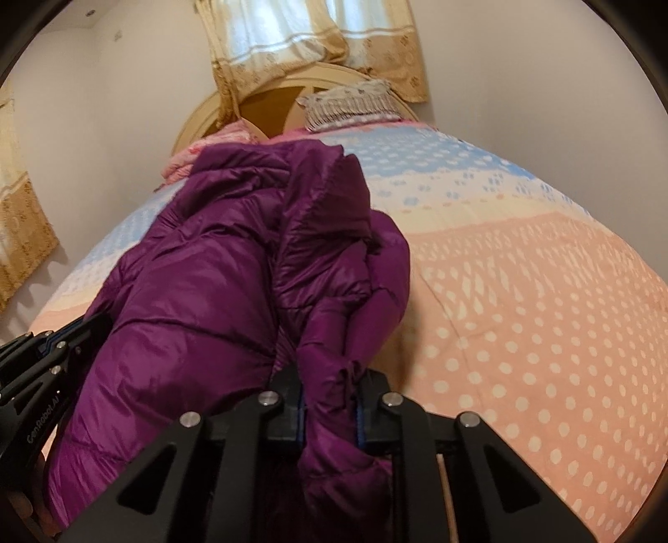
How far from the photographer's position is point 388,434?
2.47 inches

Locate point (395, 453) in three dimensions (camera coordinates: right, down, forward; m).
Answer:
(0.019, 0.046, 0.058)

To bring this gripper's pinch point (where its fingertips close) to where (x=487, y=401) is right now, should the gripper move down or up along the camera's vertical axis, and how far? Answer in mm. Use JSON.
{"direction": "down", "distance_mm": 32}

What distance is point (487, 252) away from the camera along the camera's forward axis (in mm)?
227

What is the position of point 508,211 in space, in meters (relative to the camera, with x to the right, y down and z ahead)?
(0.254, -0.103, 0.279)

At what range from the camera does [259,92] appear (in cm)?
127.5

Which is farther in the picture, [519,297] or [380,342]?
[519,297]

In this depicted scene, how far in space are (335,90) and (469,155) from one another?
1.147 m

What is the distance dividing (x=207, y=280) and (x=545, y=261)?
0.965ft

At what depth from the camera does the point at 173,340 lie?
8.6 cm

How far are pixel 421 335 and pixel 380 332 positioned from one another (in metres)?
0.086

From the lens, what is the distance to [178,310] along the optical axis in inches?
3.70

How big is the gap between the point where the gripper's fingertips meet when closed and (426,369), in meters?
0.069

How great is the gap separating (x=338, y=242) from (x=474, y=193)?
0.341m

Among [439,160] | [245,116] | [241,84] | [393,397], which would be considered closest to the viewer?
[393,397]

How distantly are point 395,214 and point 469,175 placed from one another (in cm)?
22.5

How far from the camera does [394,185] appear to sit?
410mm

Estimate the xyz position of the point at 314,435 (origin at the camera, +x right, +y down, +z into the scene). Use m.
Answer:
(-0.003, 0.047, 0.070)

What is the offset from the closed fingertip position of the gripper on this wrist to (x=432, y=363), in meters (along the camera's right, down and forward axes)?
(0.068, 0.014, 0.022)

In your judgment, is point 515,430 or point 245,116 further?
point 245,116

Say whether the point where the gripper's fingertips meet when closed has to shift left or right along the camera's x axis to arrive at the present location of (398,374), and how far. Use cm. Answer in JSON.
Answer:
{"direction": "right", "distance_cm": 4.5}

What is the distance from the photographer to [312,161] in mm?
119

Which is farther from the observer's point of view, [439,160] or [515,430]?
[439,160]

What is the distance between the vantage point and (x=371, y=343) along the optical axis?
0.097 meters

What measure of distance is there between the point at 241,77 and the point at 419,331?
1.802m

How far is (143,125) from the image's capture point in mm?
1347

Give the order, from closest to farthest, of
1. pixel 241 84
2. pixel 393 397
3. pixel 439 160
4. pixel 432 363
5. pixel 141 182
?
1. pixel 393 397
2. pixel 432 363
3. pixel 439 160
4. pixel 241 84
5. pixel 141 182
